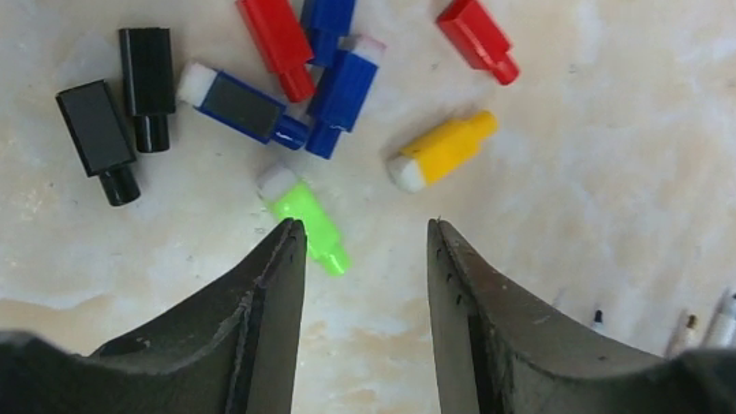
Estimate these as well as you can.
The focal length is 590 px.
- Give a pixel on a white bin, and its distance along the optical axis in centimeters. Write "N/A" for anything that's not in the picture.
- N/A
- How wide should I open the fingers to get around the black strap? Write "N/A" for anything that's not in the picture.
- N/A
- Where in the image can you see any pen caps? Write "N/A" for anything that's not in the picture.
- (346,89)
